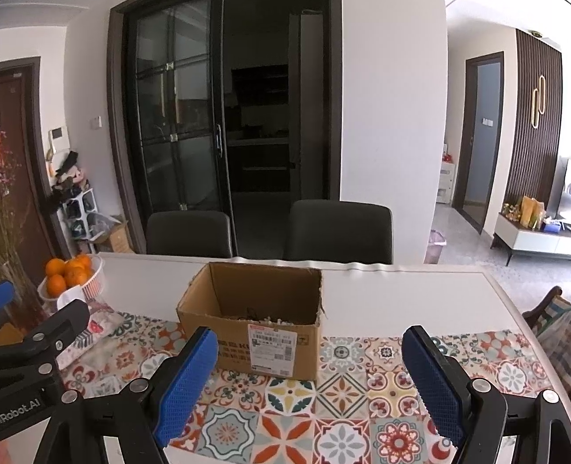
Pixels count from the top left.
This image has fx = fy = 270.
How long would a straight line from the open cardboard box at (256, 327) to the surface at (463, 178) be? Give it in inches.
Roughly 151.5 in in a straight line.
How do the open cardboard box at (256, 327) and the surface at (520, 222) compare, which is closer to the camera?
The open cardboard box at (256, 327) is closer.
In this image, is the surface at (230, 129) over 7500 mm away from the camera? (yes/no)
No
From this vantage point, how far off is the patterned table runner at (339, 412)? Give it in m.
The camera is 0.373 m from the patterned table runner at (339, 412).
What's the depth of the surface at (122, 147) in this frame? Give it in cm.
Close to 167.3 cm.
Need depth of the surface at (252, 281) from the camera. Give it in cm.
It's about 53.5 cm away.
